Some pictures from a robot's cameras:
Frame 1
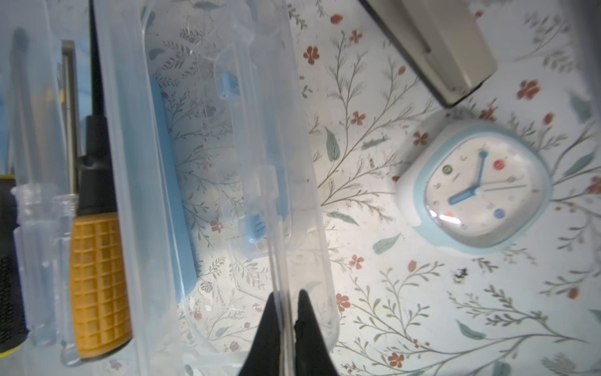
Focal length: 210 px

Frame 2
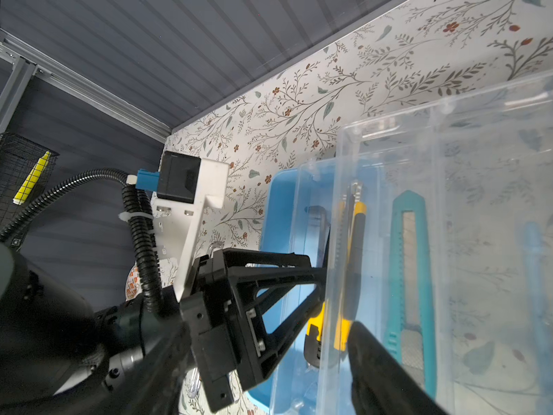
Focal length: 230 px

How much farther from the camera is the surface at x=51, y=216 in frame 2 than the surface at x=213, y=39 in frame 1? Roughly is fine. 356mm
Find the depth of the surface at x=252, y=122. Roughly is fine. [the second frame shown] about 527mm
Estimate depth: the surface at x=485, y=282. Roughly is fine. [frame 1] about 202mm
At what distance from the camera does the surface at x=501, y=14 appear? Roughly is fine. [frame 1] about 187mm
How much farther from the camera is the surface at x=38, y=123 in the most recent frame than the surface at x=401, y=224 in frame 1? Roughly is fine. 375mm
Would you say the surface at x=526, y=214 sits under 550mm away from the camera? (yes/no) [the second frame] yes
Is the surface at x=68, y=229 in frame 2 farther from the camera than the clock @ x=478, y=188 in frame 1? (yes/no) yes
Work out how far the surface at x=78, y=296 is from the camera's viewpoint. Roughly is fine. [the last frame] about 137mm
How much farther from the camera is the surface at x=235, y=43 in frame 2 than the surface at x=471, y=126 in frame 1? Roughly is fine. 340mm
